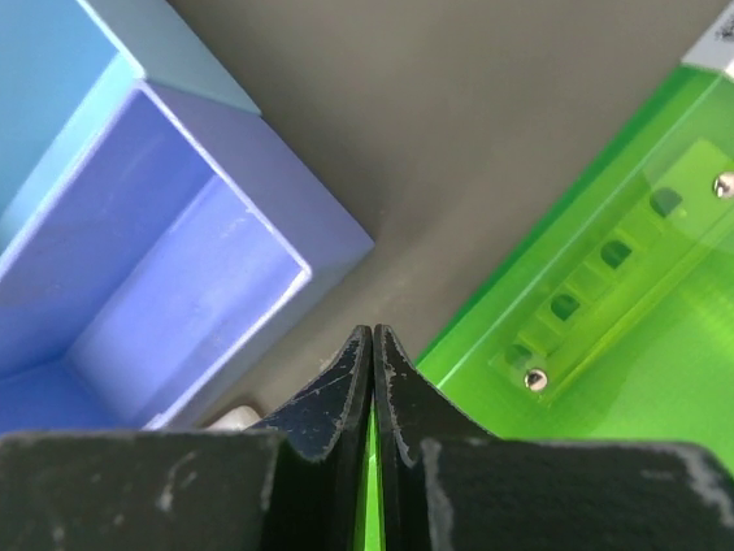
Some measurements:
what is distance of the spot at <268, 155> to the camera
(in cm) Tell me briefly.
The estimated depth of the spot at <268, 155> from the camera is 17.8 cm.

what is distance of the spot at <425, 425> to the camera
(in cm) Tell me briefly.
The estimated depth of the spot at <425, 425> from the camera is 7.8 cm.

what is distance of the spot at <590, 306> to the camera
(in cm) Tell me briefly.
The estimated depth of the spot at <590, 306> from the camera is 17.1 cm.

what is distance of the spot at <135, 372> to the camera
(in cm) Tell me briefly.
The estimated depth of the spot at <135, 372> from the camera is 24.6 cm.

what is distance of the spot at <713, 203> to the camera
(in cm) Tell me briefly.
The estimated depth of the spot at <713, 203> from the camera is 15.6 cm.

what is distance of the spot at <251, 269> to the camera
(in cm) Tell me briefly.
The estimated depth of the spot at <251, 269> from the camera is 21.8 cm.

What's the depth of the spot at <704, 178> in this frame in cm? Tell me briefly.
The camera is separated from the spot at <704, 178> by 15.5 cm.

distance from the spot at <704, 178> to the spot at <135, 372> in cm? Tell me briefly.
Straight-line distance, the spot at <704, 178> to the spot at <135, 372>: 24.8 cm.

